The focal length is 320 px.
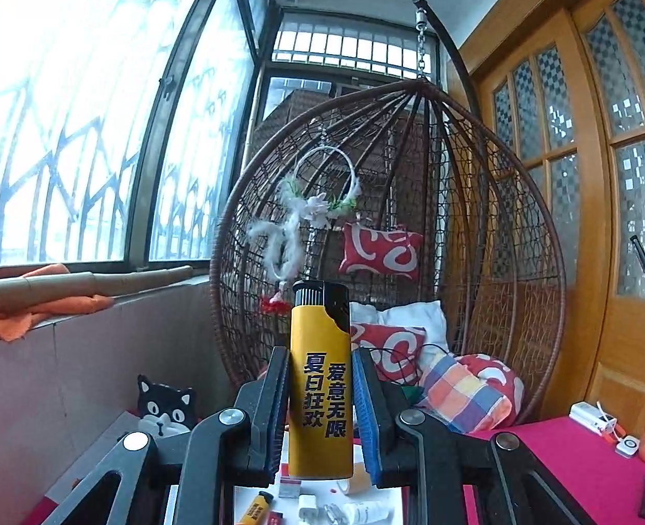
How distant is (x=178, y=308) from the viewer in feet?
2.675

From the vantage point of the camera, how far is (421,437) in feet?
0.223

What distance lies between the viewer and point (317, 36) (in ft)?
6.047

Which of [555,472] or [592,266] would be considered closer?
[555,472]

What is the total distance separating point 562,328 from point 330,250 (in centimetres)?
86.9

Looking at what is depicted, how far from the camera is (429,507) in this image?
0.046 metres

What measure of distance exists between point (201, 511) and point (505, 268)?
121.7cm

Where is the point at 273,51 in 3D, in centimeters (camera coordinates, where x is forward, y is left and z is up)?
(181.1, 32.4, 144.9)

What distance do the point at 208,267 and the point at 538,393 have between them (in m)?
1.289

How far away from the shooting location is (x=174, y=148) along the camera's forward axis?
108.7 cm

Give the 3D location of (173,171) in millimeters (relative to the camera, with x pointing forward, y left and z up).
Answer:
(1120, 580, 363)

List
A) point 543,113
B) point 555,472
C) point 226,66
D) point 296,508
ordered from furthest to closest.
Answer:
point 226,66
point 543,113
point 555,472
point 296,508

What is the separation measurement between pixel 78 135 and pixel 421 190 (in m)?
1.179

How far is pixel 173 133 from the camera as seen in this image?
1038mm

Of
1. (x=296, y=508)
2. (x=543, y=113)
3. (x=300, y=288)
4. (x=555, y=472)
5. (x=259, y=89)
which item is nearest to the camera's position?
(x=300, y=288)

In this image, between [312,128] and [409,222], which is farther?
[409,222]

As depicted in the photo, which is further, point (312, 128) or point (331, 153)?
point (331, 153)

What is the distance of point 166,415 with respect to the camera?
0.456m

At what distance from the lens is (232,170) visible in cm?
166.4

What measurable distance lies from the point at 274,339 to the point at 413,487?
94.8 cm

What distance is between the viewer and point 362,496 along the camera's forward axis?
1.310ft

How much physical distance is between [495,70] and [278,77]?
125.4 centimetres

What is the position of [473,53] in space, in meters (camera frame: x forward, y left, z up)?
(1.299, -0.806, 1.135)
